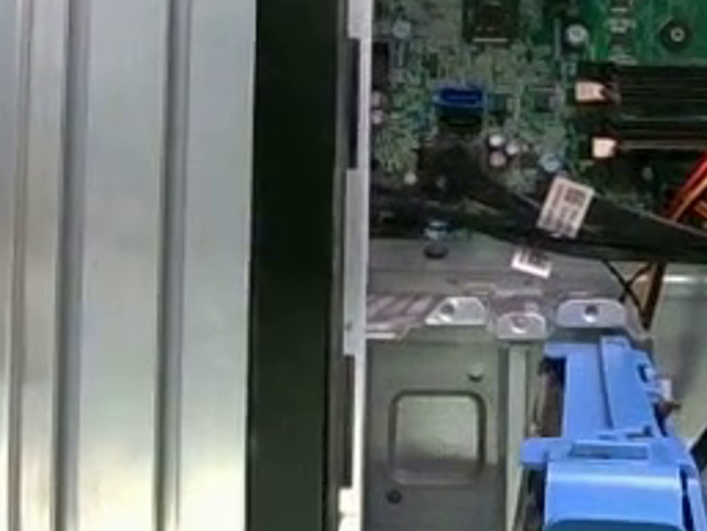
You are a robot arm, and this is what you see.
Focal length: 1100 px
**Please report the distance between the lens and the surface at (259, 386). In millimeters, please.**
About 265 millimeters from the camera.

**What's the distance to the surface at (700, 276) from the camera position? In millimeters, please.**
414 millimeters or so.

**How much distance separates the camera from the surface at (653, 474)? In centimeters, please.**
It's about 13.0 centimeters away.

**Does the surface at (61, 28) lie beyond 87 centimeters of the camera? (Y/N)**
N

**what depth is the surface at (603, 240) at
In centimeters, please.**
The depth is 34.1 centimeters.

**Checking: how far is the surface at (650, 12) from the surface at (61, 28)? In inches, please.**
Somewhere around 9.1 inches.

